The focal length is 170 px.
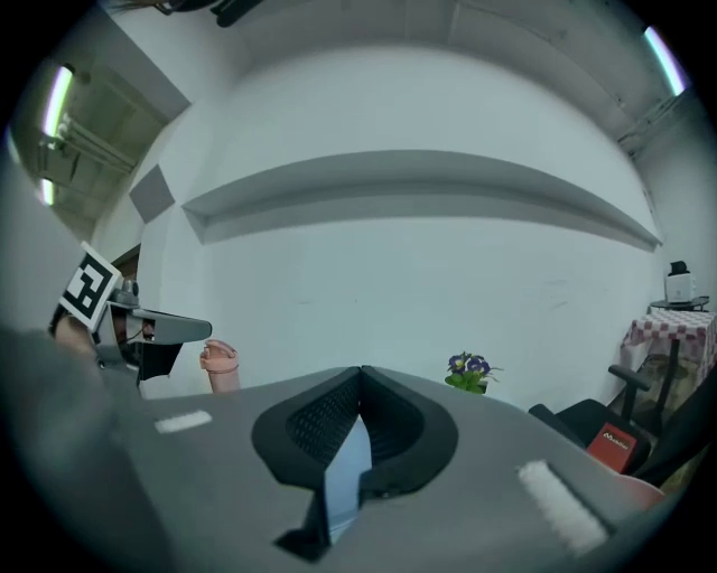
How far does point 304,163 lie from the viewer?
45.7cm

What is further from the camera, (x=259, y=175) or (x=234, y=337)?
(x=234, y=337)

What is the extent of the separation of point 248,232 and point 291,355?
1.717 ft

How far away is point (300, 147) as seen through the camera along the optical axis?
450 millimetres

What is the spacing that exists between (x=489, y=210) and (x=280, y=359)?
977 millimetres

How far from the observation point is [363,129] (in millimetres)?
441

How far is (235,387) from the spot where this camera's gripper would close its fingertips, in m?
0.431

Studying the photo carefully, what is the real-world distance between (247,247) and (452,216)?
807 millimetres

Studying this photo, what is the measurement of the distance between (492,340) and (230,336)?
1009 millimetres

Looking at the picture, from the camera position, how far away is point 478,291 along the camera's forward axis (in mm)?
524

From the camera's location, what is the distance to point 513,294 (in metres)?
0.511

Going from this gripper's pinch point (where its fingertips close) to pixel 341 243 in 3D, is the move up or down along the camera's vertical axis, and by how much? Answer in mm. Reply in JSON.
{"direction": "up", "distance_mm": 192}

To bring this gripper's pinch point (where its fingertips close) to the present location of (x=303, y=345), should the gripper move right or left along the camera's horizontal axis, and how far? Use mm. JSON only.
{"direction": "left", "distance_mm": 200}

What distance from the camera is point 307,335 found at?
0.548 meters

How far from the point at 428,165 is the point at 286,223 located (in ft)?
1.823

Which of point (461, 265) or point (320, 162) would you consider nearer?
point (320, 162)

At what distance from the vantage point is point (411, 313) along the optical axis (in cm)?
53.2

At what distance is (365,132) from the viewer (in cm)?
43.9

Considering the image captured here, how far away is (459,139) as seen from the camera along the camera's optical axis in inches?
16.40

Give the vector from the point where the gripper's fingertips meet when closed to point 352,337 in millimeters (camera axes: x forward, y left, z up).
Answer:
(430, 28, -124)

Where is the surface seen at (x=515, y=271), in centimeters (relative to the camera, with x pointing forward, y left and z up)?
(51.9, -58.8, 4.6)

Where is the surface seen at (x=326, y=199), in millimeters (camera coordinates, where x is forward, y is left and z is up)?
(594, 138, 317)

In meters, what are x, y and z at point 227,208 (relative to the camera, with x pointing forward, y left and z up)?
(0.614, 0.618, 0.342)

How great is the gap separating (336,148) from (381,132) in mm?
156
